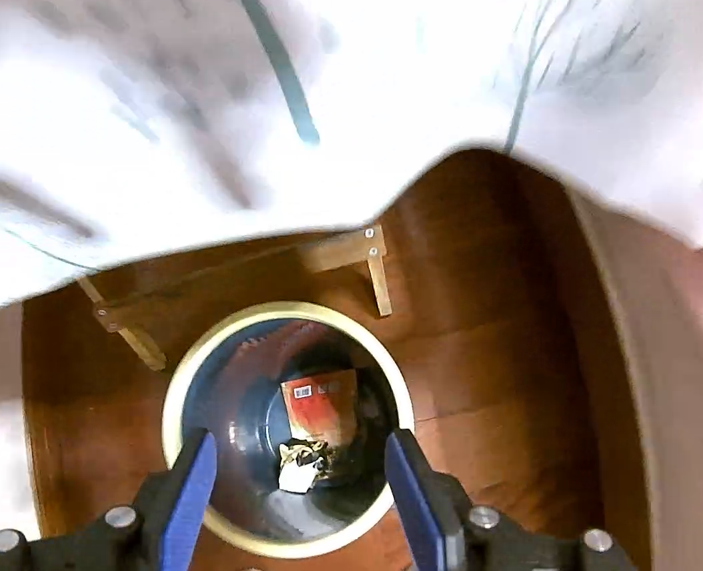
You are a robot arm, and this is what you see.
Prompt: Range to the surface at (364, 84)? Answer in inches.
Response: 3.5in.

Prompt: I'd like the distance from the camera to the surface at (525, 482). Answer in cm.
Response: 49.4cm.

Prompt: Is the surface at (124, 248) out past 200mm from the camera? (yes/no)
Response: No.

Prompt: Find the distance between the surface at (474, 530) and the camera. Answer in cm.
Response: 7.3cm.

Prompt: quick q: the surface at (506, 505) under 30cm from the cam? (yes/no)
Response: No.

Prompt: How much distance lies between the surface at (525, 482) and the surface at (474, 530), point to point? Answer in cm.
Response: 52.7cm.

